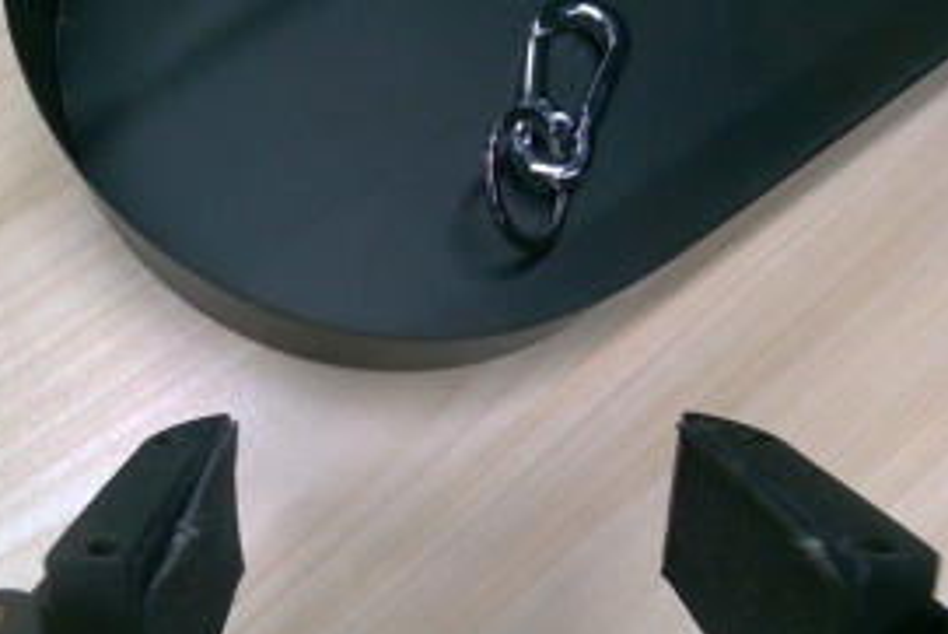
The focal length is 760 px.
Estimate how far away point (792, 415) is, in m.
0.176
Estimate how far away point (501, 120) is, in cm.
17.2
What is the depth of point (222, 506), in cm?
9.2
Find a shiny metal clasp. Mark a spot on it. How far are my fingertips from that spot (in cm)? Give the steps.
Where the fingertips would meet: pixel (446, 471), depth ≈ 11.4 cm
Shiny metal clasp: pixel (543, 134), depth ≈ 17.0 cm
Ahead = object depth − fingertip depth = 17.0 − 11.4 = 5.6 cm
Right of the fingertips ≈ 2.7 cm
Down from the fingertips ≈ -7.1 cm
Distance = √(ahead² + right² + down²) = √(5.6² + 2.7² + (-7.1)²) = 9.4 cm
